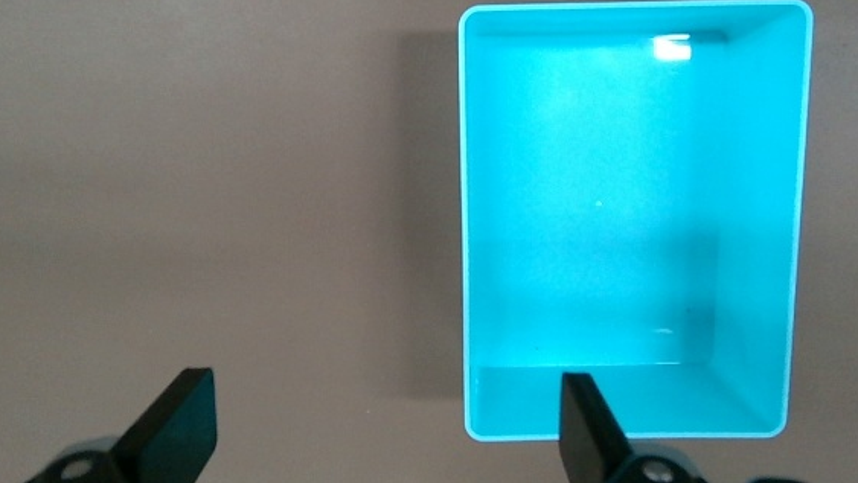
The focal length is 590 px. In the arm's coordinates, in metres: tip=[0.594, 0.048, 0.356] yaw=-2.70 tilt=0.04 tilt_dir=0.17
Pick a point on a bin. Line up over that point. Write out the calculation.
Bin: at (467, 215)
Going straight down, the gripper lands at: (429, 195)
Gap right in the picture ≈ 0.029 m
Gap up in the picture ≈ 0.002 m
Picture right, in the arm's axes = (cos(yaw), sin(yaw)) = (cos(-2.70), sin(-2.70)) = (-0.904, -0.427)
Picture up, in the arm's axes = (-sin(yaw), cos(yaw)) = (0.427, -0.904)
Move = gap right × picture right + gap up × picture up = 0.029 × (-0.904, -0.427) + 0.002 × (0.427, -0.904) = (-0.025, -0.014) m
Goal = tip + move = (0.594, 0.048) + (-0.025, -0.014) = (0.569, 0.034) m
Distance to move = √((-0.025)² + (-0.014)²) = 0.029 m
Lined up already (within 0.02 m)? 0.029 ≥ 0.02, so no
